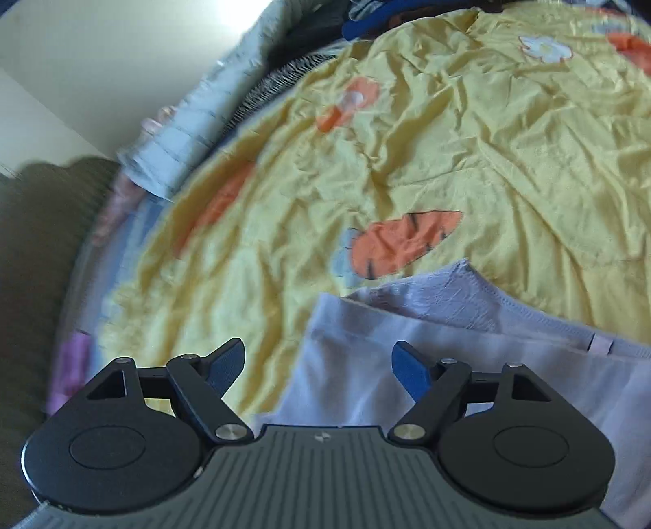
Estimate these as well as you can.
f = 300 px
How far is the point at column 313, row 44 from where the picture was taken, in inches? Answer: 20.9 inches or so.
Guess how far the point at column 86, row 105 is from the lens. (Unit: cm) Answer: 125.5 centimetres from the camera.
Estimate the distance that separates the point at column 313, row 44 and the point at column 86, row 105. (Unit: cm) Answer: About 173.1 centimetres.
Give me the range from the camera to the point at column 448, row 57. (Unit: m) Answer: 0.241 metres or so.
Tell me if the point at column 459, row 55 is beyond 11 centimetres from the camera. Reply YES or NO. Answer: YES
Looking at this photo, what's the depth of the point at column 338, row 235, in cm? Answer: Roughly 23.2 centimetres from the viewpoint.
